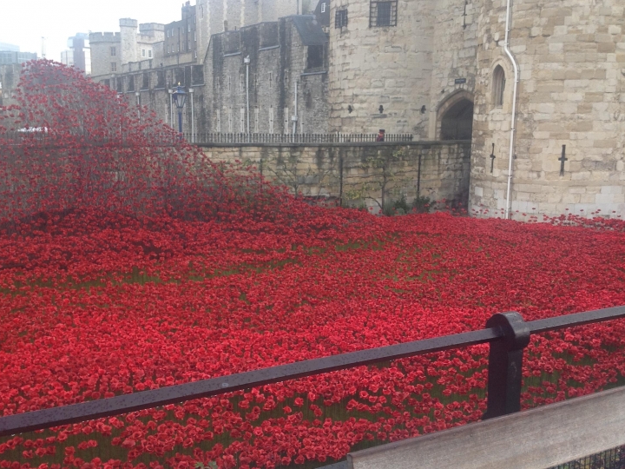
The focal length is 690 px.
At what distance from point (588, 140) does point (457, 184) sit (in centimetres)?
397

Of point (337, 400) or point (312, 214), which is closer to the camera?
point (337, 400)

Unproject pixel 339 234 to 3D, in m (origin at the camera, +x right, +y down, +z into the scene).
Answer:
(0.50, -0.01, 12.64)

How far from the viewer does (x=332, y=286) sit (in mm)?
9048

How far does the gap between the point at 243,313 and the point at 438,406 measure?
10.5ft

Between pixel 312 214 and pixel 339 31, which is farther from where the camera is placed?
pixel 339 31

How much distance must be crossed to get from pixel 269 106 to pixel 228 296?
22.5 m

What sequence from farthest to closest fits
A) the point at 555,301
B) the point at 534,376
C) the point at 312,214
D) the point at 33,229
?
1. the point at 312,214
2. the point at 33,229
3. the point at 555,301
4. the point at 534,376

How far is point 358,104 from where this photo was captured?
19960 millimetres

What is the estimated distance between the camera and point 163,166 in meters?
13.1

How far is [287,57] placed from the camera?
28011 mm

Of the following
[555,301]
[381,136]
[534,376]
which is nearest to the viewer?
[534,376]

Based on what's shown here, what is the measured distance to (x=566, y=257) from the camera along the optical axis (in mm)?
10801

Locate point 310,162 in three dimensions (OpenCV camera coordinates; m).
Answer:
(-0.05, -1.58, 15.30)

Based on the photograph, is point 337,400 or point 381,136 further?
point 381,136

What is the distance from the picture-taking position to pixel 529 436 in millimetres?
2439

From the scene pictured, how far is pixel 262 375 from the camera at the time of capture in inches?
79.6

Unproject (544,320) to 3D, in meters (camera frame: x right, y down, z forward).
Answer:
(0.86, 0.32, 2.58)

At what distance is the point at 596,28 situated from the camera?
14053 mm

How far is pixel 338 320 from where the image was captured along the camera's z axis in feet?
24.3

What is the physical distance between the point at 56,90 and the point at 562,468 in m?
11.9

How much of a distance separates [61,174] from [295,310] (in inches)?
234

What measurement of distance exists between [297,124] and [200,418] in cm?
2323
